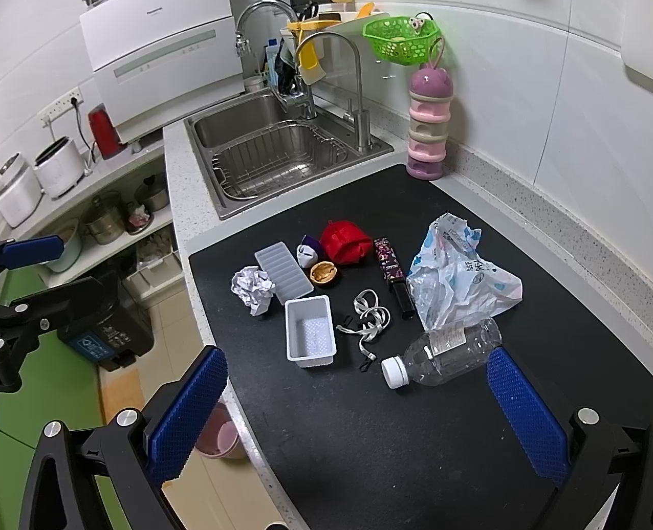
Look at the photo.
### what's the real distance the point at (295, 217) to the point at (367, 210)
roughly 12.5 centimetres

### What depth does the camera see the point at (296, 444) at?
Its depth is about 29.5 centimetres.

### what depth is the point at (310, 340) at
That's 37.8 centimetres.

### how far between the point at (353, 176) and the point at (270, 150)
Around 38.2 centimetres, point to point.

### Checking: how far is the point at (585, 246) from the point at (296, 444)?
The distance is about 49.1 centimetres.

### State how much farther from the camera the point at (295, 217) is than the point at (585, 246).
Looks like 17.2 centimetres.

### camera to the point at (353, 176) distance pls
I'd estimate 60.3 centimetres.

